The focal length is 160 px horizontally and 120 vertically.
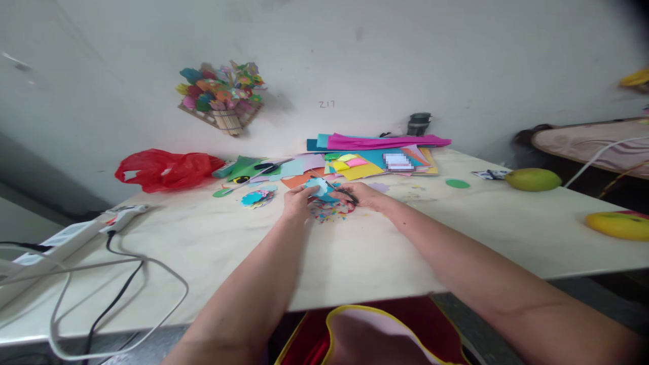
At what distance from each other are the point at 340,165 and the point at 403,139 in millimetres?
372

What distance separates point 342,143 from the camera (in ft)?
2.317

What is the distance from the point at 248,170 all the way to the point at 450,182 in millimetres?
671

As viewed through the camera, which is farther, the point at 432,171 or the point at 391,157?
the point at 391,157

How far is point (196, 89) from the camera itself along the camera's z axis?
1.746ft

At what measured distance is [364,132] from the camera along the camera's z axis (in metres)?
0.741

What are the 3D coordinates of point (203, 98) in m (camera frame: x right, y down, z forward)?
(-0.390, -0.373, 0.536)

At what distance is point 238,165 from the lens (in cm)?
69.6

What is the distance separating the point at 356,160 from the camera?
585 millimetres

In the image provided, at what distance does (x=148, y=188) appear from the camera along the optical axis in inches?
20.83

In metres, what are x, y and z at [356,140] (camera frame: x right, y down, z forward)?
(0.166, -0.236, 0.707)

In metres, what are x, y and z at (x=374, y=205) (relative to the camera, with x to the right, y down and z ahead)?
(0.107, 0.063, 0.303)

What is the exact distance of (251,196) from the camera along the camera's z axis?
44.8 centimetres

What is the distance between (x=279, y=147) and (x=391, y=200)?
632 millimetres

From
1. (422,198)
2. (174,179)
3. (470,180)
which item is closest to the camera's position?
(422,198)

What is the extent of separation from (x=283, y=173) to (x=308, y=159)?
0.141 m

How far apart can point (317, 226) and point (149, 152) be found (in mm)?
685

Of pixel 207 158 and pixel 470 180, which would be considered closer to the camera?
pixel 470 180

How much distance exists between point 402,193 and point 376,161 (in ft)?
0.670

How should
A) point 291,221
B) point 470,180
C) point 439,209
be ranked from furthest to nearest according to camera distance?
point 470,180 > point 439,209 > point 291,221

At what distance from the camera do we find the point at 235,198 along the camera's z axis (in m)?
0.462

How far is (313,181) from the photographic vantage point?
36.6cm

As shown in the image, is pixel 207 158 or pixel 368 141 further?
pixel 368 141
